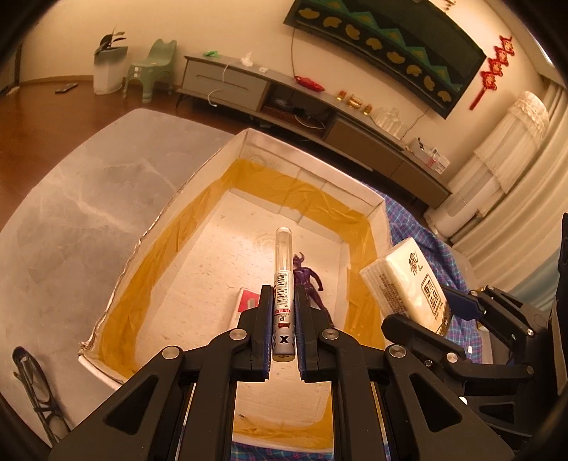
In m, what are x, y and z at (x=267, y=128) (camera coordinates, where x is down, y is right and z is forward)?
(-0.832, -0.104, 1.564)

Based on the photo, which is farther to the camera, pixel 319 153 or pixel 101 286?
pixel 319 153

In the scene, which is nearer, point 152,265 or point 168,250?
point 152,265

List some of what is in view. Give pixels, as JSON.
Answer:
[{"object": "container", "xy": [227, 167]}]

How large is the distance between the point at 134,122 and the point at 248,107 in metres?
1.09

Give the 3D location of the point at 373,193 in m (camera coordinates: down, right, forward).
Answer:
(-0.060, 0.133, 0.291)

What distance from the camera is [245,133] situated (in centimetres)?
27.0

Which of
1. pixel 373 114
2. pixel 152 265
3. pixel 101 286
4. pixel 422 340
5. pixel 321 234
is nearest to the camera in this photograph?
pixel 422 340

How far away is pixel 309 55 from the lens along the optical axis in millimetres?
1197

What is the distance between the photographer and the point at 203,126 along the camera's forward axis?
46.8 centimetres

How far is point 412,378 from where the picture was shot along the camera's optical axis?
52 mm

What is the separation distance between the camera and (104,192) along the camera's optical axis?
0.860 feet

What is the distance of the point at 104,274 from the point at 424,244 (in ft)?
2.07

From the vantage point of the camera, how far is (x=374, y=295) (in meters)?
0.12

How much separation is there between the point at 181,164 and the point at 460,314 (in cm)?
44.6

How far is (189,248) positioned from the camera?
0.881 ft

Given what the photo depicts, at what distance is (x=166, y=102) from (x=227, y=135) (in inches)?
57.72

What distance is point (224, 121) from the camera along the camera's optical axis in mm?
1450
